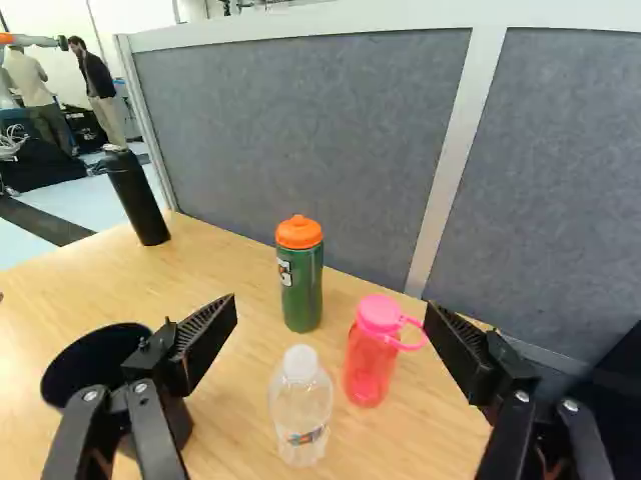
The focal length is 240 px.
What is the depth value of the green bottle @ (301, 286)? Answer in mm. Number only.
379

How about the green bottle @ (301, 286), does it exceed 100 mm across? (yes/no)
no

Guess how far the pink bottle @ (370, 363) is from the lens. Answer in mm. Number only.
291

depth of the grey partition @ (301, 131)
Answer in mm. Number only.
505

If you measured straight from the grey partition @ (301, 131) to the pink bottle @ (370, 363) with a ruler, what would you get? Answer in mm. Number only.
456

